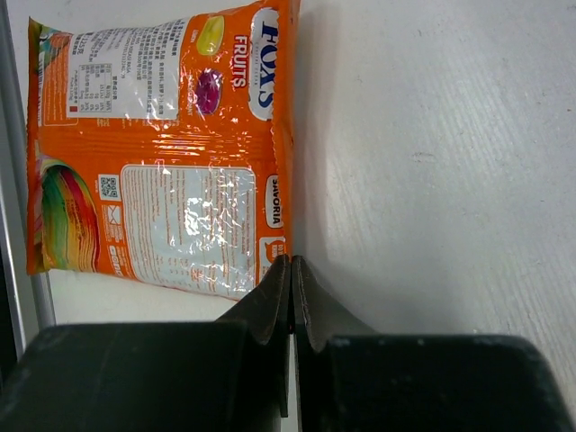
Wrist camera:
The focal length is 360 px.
Query: What is the true 3D distance from the small orange packet at x=163, y=153 to the spot at x=50, y=273?
[A] 8.9 centimetres [B] 14.0 centimetres [C] 5.7 centimetres [D] 3.6 centimetres
Result: B
Query: Which is nearest the camera out of the spot at x=137, y=200 and the spot at x=428, y=226?
[A] the spot at x=428, y=226 [B] the spot at x=137, y=200
Result: A
Query: Judging by depth only, is the spot at x=431, y=165 nearer to the viewer than the spot at x=98, y=74?
[A] Yes [B] No
Result: A
Query: From the camera's point of view, is the small orange packet at x=163, y=153 more than 28 centimetres away?
[A] Yes [B] No
Result: B
Query: Tell me how far into the scene the spot at x=435, y=252 sits, measured from the camera.
[A] 28.0 centimetres [B] 12.8 centimetres
Result: B
Query: Who's closer to the camera, the spot at x=311, y=281 or the spot at x=50, y=273?
[A] the spot at x=50, y=273 [B] the spot at x=311, y=281
Result: B
